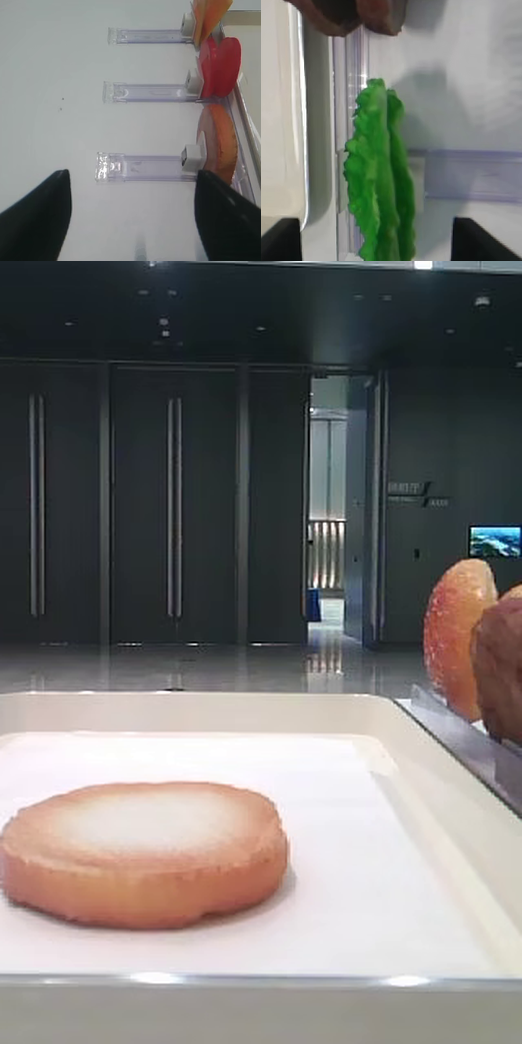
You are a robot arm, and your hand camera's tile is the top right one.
> If the hand keeps moving straight where it points, how far until the fingertips are level with the lettuce at (382, 216)? Answer in cm.
Roughly 4.0 centimetres
> How much do the fingers need to go left or right to get in line with the lettuce at (382, 216)? Answer in cm.
Right: 0.3 centimetres
